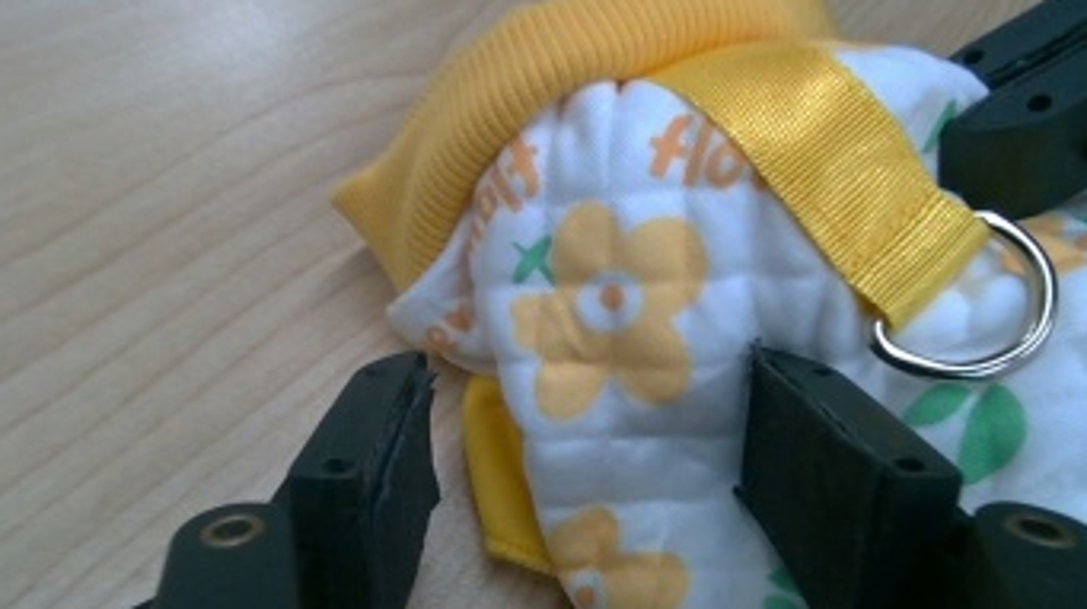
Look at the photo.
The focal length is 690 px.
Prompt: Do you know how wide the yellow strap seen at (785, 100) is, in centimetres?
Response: 1.8 centimetres or so.

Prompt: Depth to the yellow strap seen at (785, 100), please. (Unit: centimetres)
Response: About 9.4 centimetres from the camera.

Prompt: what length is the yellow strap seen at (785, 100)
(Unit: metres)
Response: I'd say 0.045 metres.

